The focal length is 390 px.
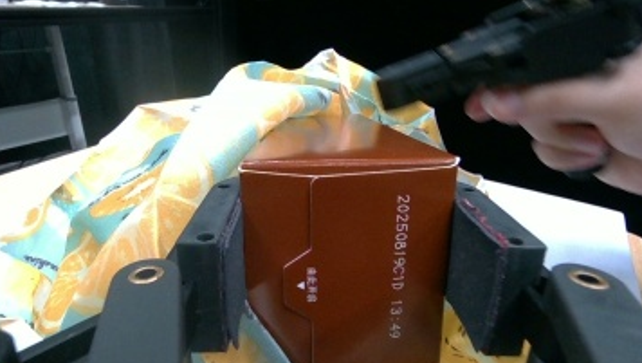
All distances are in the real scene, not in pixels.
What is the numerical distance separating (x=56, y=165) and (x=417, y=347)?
408 millimetres

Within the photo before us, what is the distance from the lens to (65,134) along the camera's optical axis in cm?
154.3

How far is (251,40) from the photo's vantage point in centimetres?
150.6

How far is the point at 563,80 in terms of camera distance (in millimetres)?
214

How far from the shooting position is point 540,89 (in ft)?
0.716

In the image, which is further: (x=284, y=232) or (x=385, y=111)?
(x=385, y=111)

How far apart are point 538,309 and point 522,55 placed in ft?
0.576

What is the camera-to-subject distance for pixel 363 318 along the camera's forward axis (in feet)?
0.321

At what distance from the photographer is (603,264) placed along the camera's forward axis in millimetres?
314

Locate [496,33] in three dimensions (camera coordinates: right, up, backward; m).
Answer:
(0.102, 0.086, -0.232)

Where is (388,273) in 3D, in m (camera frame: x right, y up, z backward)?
(0.016, -0.022, -0.095)

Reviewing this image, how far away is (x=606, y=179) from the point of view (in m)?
0.258

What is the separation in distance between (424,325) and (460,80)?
0.165 metres

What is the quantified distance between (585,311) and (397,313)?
1.75 inches

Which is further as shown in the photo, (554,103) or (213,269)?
(554,103)

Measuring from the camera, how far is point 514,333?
80 mm

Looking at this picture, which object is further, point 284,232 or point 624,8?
point 624,8

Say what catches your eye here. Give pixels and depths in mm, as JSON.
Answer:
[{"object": "carton", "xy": [345, 268], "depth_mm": 94}]
